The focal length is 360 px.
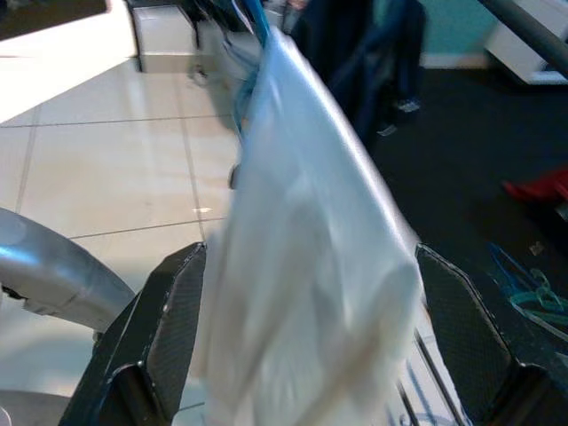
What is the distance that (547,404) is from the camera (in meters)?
0.065

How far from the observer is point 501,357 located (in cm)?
7.0

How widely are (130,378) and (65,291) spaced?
50.5cm

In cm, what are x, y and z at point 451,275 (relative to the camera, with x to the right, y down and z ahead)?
(4.1, 1.6, 8.8)

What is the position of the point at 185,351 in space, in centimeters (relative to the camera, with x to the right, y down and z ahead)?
(-2.4, 3.4, 8.5)

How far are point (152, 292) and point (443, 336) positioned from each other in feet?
0.240

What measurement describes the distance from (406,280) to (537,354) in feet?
0.157

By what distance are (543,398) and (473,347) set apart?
0.59 inches

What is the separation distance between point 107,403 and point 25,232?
0.495 metres

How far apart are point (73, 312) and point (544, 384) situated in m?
0.587

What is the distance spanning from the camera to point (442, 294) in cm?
9.2

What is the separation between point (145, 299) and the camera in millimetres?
79

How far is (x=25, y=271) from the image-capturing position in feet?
1.445

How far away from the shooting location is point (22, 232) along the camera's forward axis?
45.0 cm

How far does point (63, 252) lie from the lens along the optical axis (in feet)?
1.595

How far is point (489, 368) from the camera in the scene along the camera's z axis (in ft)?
0.238

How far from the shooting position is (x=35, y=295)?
0.467 metres

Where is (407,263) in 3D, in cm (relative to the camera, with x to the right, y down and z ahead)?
(3.9, 1.7, 11.4)
